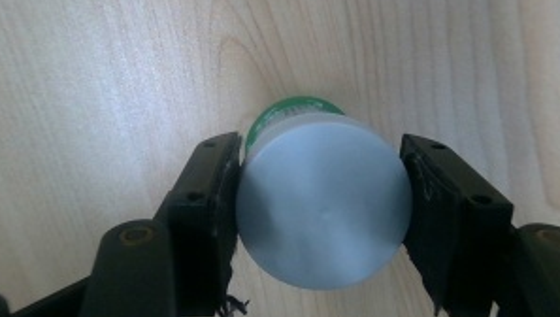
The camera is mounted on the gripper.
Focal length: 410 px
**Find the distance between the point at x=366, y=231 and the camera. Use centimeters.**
approx. 8.9 centimeters

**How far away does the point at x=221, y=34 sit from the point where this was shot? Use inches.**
approx. 6.0 inches

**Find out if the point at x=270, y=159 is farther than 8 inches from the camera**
no

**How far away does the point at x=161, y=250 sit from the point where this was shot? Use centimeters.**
approx. 6.8 centimeters

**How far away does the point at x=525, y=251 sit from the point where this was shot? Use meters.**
approx. 0.068 meters

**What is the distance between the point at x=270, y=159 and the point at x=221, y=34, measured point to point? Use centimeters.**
approx. 8.3 centimeters

